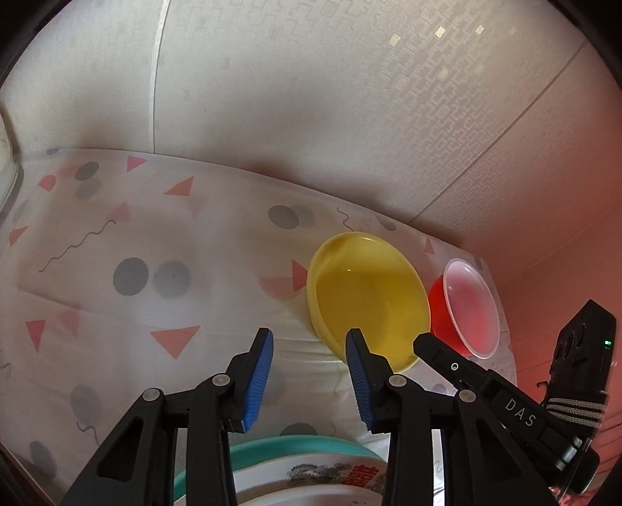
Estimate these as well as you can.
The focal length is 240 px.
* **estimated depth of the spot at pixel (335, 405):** 16 cm
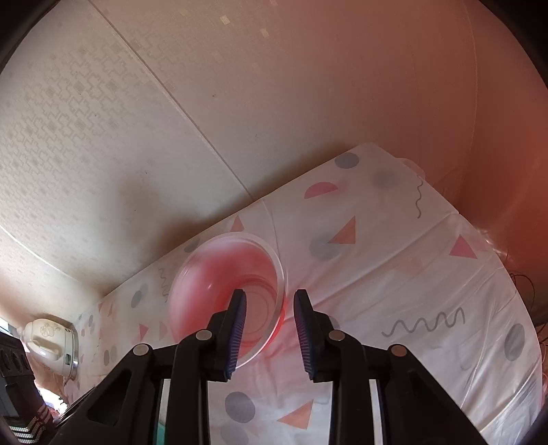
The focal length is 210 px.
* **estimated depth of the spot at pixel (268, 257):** 17 cm
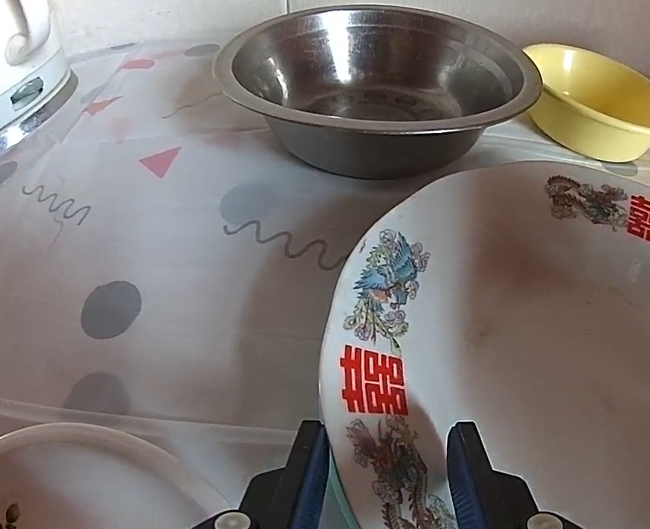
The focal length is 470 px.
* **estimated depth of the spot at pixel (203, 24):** 40 cm
